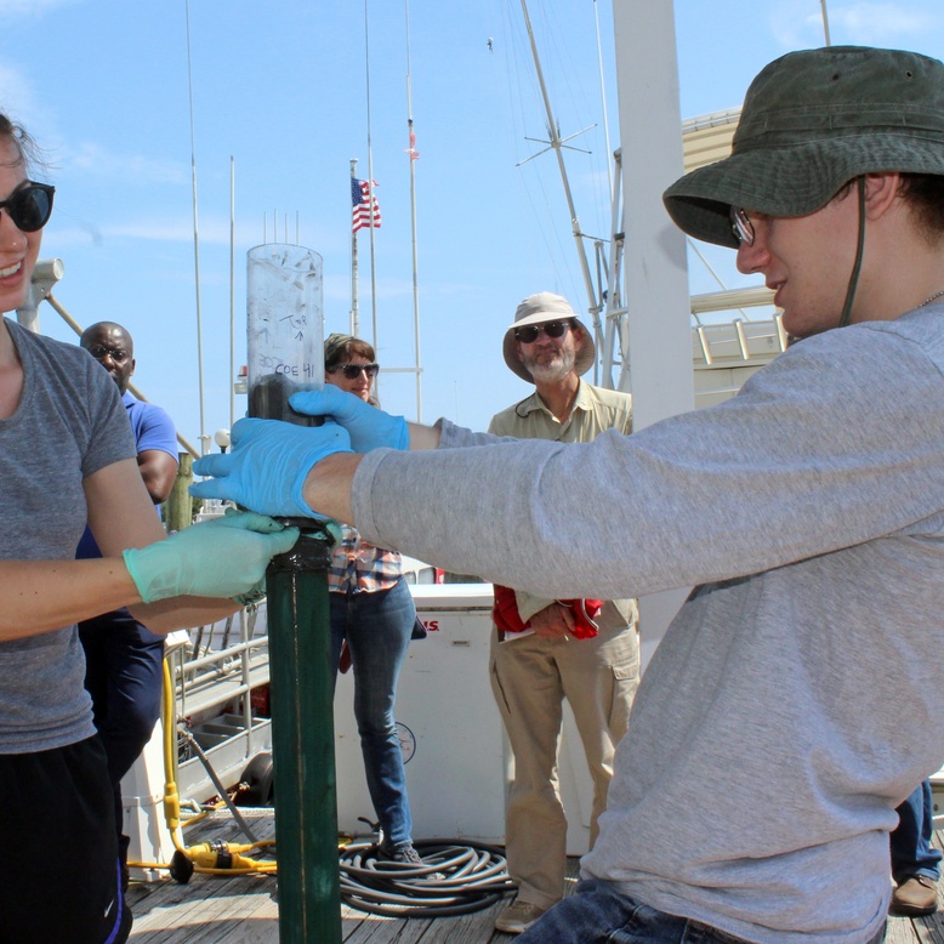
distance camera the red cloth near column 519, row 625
roughly 4.62 m
